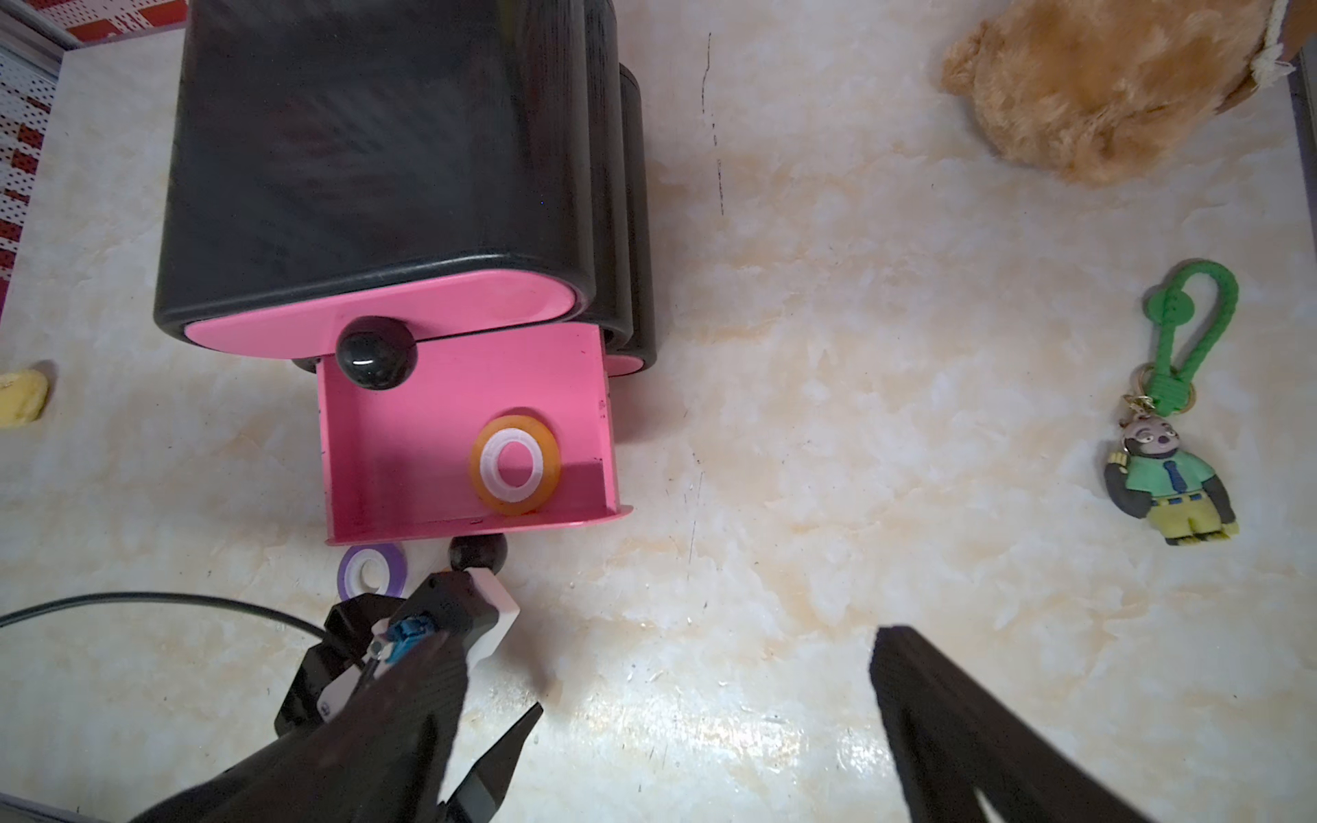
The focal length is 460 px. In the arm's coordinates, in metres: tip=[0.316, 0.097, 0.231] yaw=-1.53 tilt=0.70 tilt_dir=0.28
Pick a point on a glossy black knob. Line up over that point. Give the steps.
Glossy black knob: at (377, 344)
Spot straight below the gripper: (729, 561)
Gap right in the image: about -0.137 m
Gap up in the image: about 0.094 m
Image right, in the arm's axes = (cos(yaw), sin(yaw)) = (cos(-1.53), sin(-1.53)) = (0.041, -0.999)
Image up, in the arm's axes = (-sin(yaw), cos(yaw)) = (0.999, 0.041)
Move = gap right * image right + gap up * image up = -0.137 * (0.041, -0.999) + 0.094 * (0.999, 0.041) = (0.088, 0.141) m
New position = tip + move = (0.316, 0.097) + (0.088, 0.141) = (0.404, 0.238) m
Length of the move = sqrt(0.088^2 + 0.141^2) = 0.166 m
Already lined up (within 0.02 m)? 0.166 >= 0.02, so no
